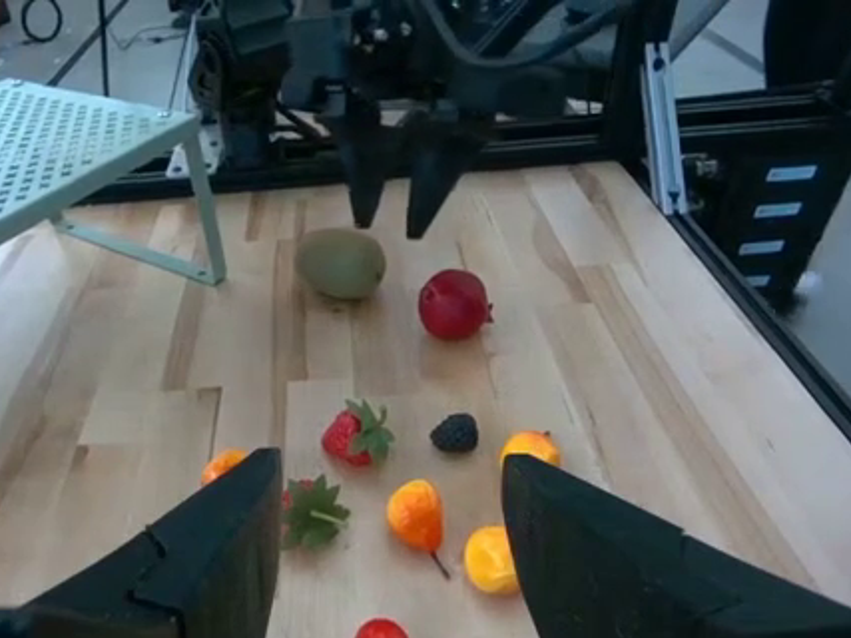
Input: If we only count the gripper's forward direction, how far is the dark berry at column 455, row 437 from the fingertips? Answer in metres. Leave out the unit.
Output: 0.232
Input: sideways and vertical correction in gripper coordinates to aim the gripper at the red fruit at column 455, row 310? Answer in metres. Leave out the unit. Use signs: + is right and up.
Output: 0.068, -0.055
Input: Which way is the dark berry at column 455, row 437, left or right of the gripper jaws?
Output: right
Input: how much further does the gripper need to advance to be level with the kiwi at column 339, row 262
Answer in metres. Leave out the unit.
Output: 0.367
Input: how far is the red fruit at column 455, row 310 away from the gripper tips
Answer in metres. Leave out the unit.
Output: 0.326
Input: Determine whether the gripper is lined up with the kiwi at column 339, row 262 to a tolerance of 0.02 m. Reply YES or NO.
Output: NO
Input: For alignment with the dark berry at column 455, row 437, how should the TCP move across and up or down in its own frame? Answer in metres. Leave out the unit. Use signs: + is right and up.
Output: 0.057, -0.107
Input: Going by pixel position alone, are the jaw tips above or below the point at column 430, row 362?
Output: below
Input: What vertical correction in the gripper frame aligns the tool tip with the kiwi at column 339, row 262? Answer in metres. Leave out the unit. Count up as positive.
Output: -0.034
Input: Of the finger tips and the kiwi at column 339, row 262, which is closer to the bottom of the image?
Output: the finger tips
